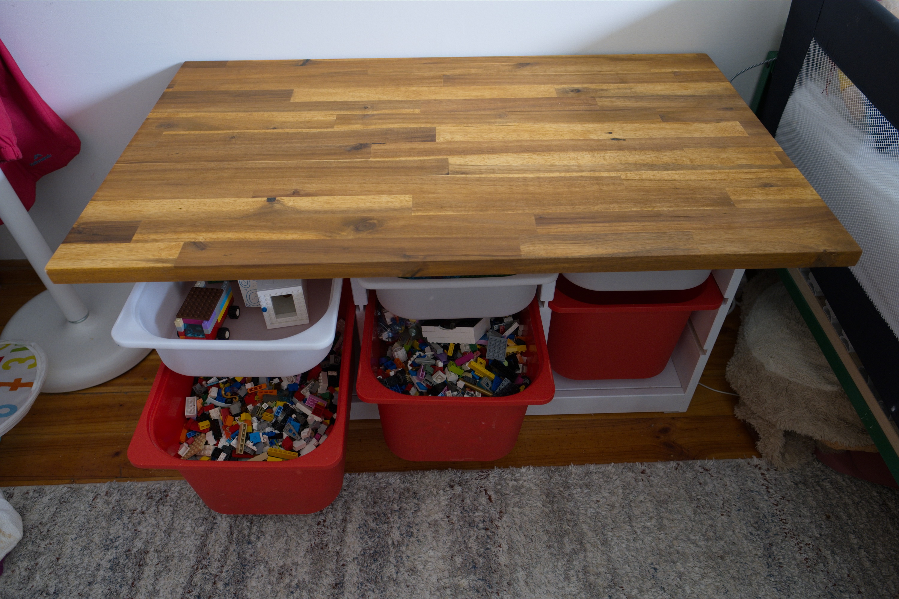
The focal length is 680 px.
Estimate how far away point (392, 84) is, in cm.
114.1
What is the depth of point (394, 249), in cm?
84.9
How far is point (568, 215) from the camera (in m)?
0.890
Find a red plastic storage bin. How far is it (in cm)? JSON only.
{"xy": [248, 477], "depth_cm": 97.7}
